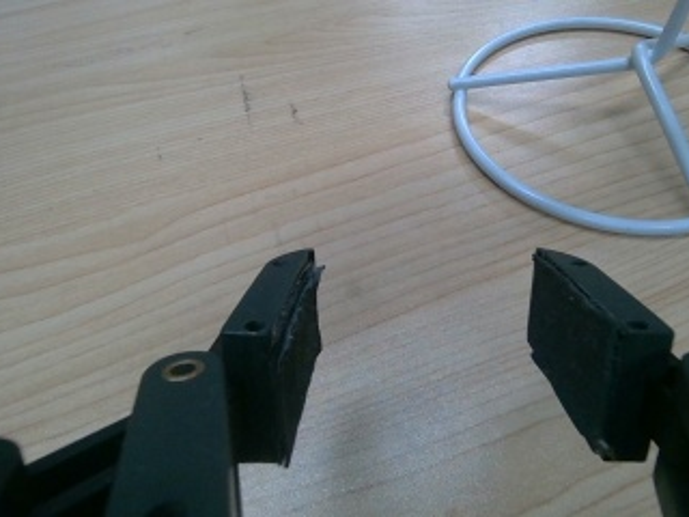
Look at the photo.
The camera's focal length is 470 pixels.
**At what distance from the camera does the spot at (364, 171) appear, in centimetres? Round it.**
19 centimetres

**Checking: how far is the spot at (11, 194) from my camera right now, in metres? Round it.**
0.21 metres

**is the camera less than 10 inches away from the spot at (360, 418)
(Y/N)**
Y

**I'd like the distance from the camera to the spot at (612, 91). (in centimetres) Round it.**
20 centimetres

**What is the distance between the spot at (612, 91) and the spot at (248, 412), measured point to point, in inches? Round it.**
8 inches

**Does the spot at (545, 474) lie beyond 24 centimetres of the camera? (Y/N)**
N

